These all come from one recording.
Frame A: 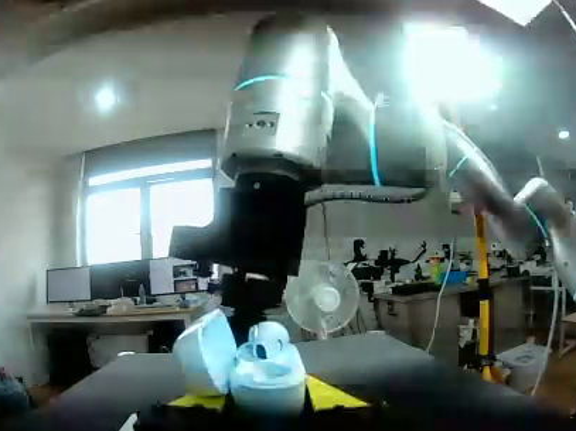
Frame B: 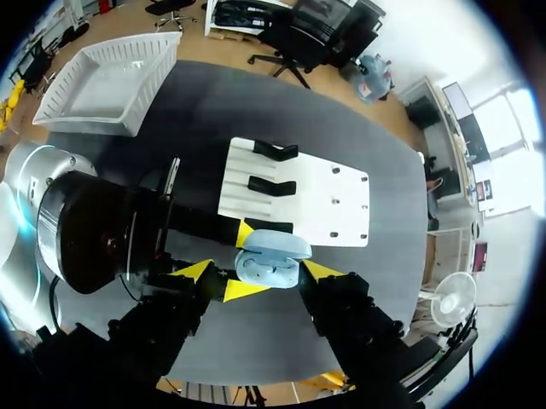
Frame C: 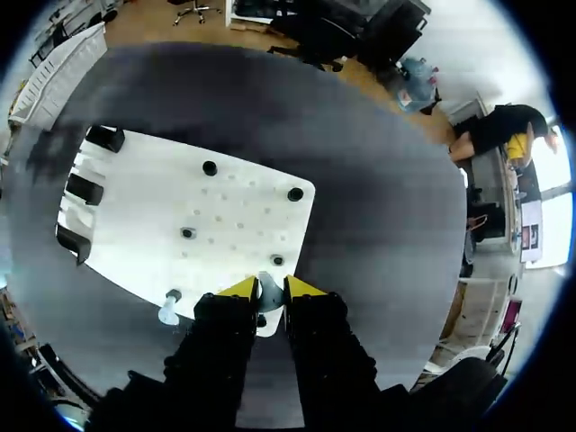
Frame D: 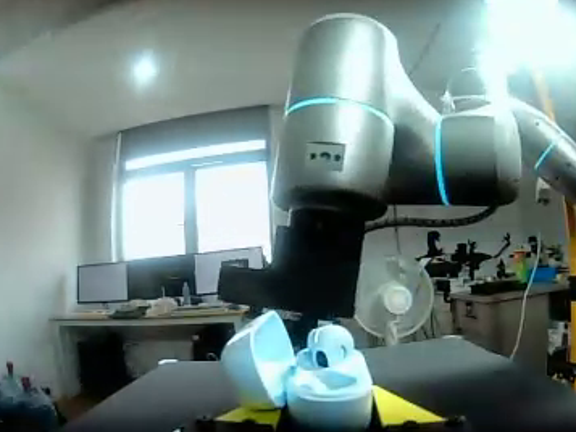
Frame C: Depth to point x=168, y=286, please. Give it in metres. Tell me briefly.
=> It's 0.14 m away.
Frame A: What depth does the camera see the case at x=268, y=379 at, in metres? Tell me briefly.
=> Roughly 0.09 m.
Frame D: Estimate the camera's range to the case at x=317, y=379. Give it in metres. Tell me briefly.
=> Depth: 0.09 m.
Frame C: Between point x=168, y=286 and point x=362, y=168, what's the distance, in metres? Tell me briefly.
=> They're about 0.24 m apart.
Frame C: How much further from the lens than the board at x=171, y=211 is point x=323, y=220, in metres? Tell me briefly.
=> Close to 0.03 m.
